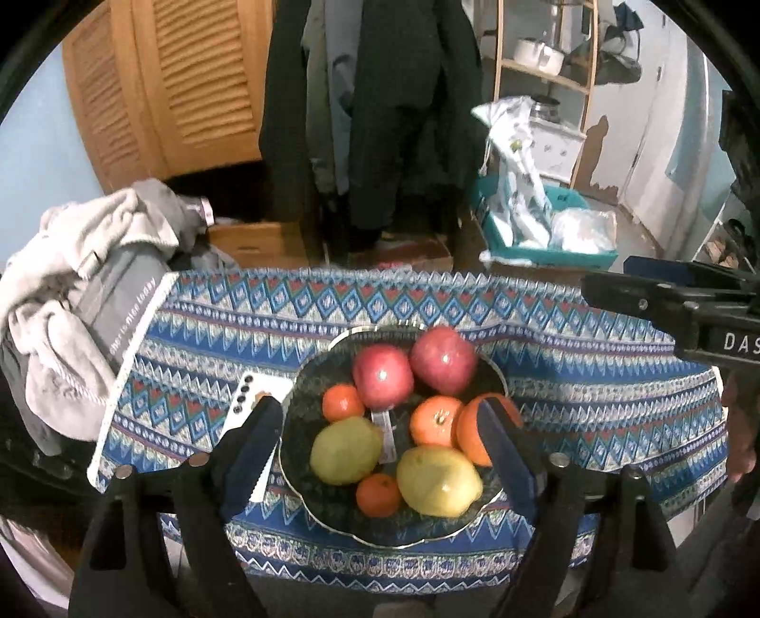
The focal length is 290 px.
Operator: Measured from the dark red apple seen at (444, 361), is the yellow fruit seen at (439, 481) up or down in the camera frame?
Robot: down
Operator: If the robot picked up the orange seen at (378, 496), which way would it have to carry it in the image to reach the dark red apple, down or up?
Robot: up
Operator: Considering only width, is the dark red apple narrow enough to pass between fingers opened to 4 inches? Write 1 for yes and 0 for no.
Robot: 1
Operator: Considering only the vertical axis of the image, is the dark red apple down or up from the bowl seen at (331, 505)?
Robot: up
